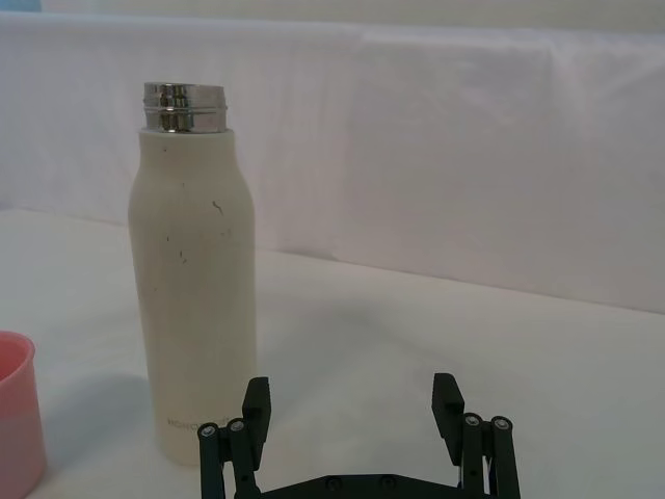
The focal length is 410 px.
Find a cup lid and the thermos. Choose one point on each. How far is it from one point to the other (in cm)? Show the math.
Cup lid: at (18, 411), depth ≈ 21.5 cm
Thermos: at (194, 290), depth ≈ 21.2 cm
Offset across the image ≈ 11.5 cm
Depth offset = 21.5 - 21.2 = 0.3 cm
Total distance = √(offset across the image² + depth offset²) = √(11.5² + 0.3²) = 11.5 cm
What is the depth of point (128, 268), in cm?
53.1
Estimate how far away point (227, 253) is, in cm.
21.2
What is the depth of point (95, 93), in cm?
57.5
